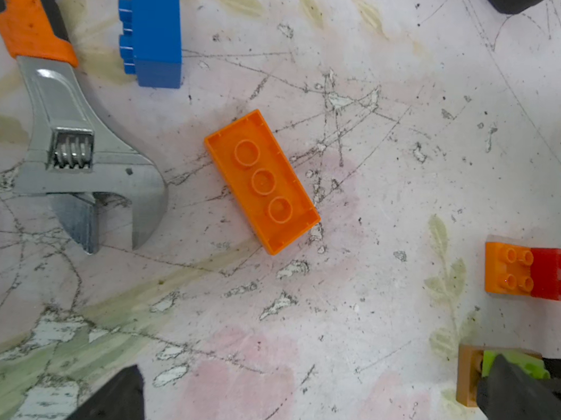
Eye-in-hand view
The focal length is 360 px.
Input: What's the left-right, up-down, front-back correction to get the jaws on the blue brick at (152, 34) in mm? Roughly is fine.
Output: 70 to the left, 73 up, 100 forward
Input: Could you tell me how far to the left or right the orange-handled wrench is from the fingers in mm? Roughly is fine.
Output: 102 to the left
Input: I need to line up with the upturned orange brick at (261, 180). How far sideways in mm? Roughly is fine.
Output: 29 to the left
